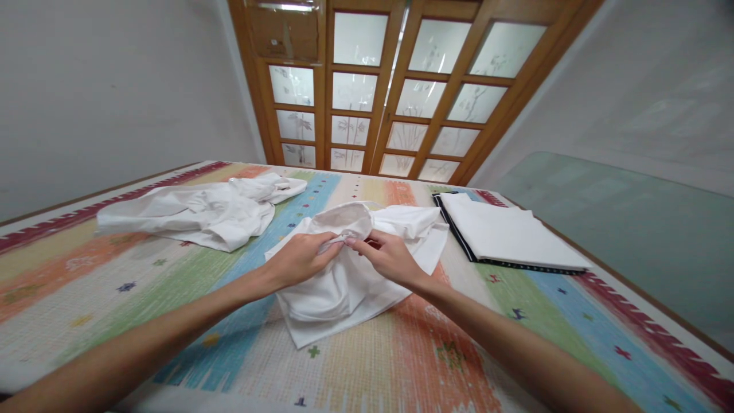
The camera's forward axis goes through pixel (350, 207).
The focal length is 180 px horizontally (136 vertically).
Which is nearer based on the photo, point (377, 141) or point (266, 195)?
point (266, 195)

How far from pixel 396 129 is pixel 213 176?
181.4cm

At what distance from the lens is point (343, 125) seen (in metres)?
1.952

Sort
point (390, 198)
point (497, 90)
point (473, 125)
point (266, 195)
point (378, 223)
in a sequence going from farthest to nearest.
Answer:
point (473, 125), point (497, 90), point (390, 198), point (266, 195), point (378, 223)

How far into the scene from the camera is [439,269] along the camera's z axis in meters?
0.400

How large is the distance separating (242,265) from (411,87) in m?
2.176

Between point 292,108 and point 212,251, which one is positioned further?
point 292,108

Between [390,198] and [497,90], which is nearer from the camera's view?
[390,198]

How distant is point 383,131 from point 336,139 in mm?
532

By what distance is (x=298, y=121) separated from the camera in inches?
76.17

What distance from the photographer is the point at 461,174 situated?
2.114m

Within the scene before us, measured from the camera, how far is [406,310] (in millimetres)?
312

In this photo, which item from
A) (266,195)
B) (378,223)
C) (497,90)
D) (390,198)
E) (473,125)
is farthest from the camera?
(473,125)

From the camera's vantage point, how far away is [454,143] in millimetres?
1923

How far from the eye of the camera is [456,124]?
1.818 metres

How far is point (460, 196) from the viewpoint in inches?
24.84

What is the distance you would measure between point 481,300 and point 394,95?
2.111 m

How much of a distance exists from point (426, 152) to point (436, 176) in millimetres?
424

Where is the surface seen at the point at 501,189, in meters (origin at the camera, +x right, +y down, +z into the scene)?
(1.538, -0.247, 1.818)

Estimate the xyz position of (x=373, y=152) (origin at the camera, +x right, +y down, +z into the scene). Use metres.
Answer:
(0.268, -0.865, 2.103)

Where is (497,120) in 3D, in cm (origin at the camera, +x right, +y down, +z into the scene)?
(136.5, -108.1, 165.8)

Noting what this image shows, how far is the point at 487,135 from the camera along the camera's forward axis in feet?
5.863

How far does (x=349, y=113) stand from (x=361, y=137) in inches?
12.92
